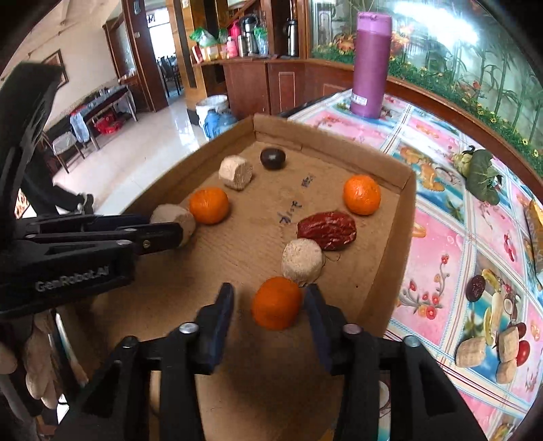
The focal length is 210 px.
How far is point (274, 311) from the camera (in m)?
0.105
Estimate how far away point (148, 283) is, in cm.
15.0
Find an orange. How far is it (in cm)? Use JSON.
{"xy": [276, 307], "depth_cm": 10.5}
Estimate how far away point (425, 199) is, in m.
0.188
